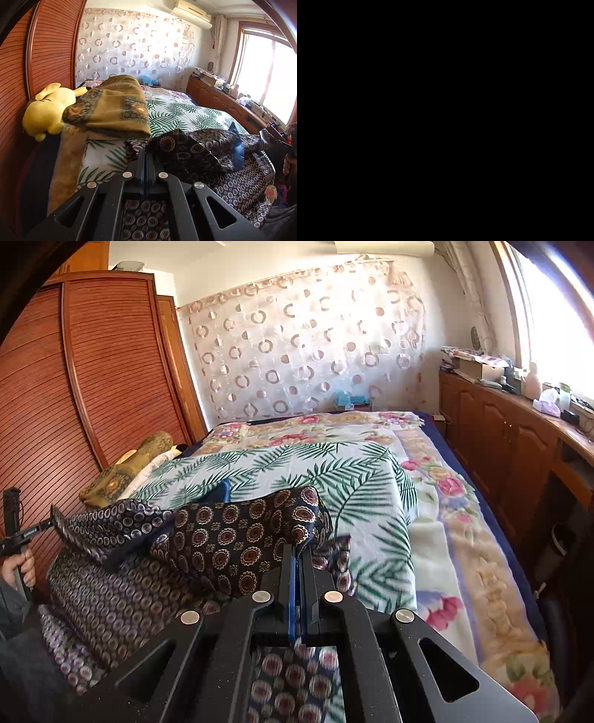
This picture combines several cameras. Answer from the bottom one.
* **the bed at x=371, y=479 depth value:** 28.1 centimetres
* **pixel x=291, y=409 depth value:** 201.0 centimetres
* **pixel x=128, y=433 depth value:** 90.1 centimetres
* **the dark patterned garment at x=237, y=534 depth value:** 14.3 centimetres
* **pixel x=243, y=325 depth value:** 159.8 centimetres
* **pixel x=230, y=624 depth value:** 6.0 centimetres
